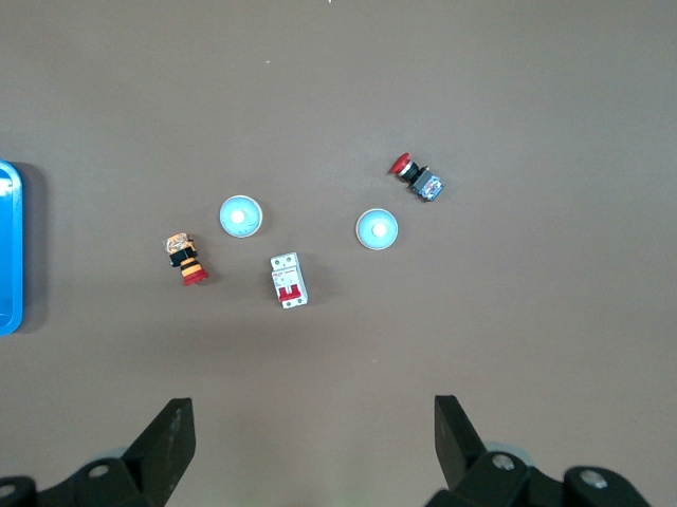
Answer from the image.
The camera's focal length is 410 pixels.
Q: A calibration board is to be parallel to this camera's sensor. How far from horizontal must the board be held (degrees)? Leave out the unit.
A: 6
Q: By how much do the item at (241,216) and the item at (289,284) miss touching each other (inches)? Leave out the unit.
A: 1.9
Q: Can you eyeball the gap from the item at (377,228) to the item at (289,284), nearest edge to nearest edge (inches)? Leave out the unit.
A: 3.7
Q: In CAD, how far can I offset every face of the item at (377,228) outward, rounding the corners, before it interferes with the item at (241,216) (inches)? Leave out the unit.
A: 5.6
